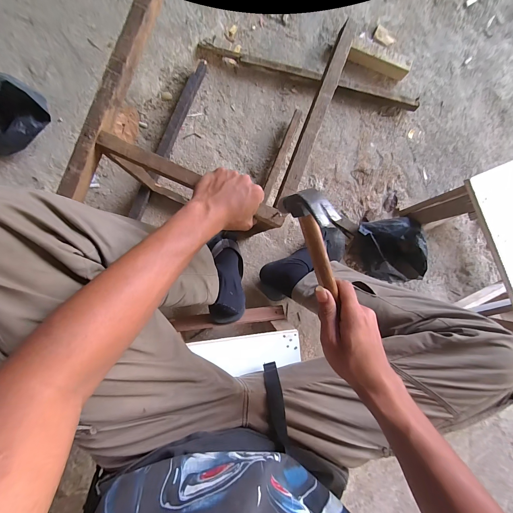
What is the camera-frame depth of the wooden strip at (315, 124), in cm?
42.6
